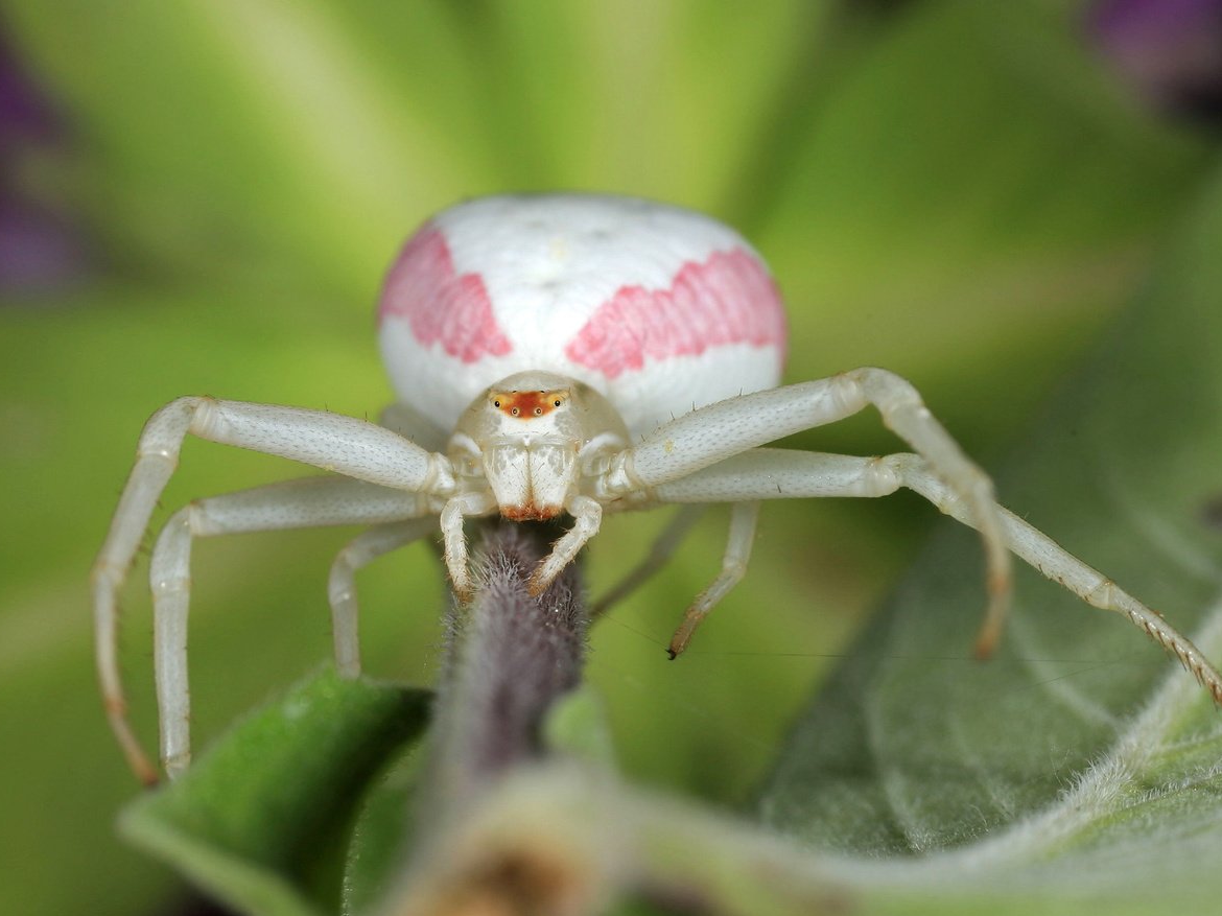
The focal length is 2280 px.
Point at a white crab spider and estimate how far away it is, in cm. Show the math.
Position in the image: (562, 429)
Edges: (138, 456), (1149, 609)
Size in pixels = sqrt((1149 - 138)^2 + (609 - 456)^2) = 1023 px
Physical size: about 2.2 cm
Depth = focal length * physical size / size in pixels = 2280 * 2.2 / 1023 = 4.9 cm
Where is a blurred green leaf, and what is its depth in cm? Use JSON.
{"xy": [281, 802], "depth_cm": 3.7}
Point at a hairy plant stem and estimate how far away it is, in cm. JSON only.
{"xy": [500, 666], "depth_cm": 3.9}
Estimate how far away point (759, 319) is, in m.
0.052
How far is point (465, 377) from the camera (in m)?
0.049
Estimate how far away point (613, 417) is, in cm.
5.0
